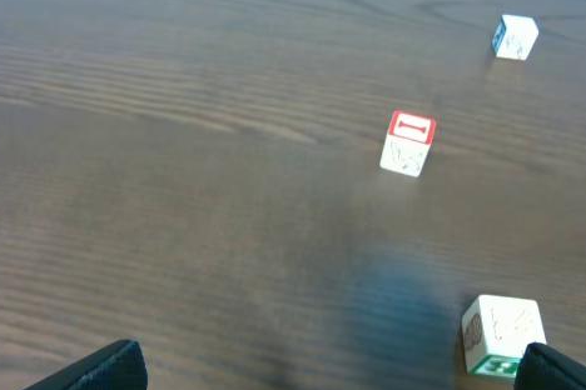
How wide must the gripper open to fit around the green-marked block? Use a full sentence.
The real-world width of the green-marked block is close to 0.041 m.
I want to know how far the green-marked block is from the camera. Use a full sentence.
Looking through the camera, the green-marked block is about 0.192 m away.
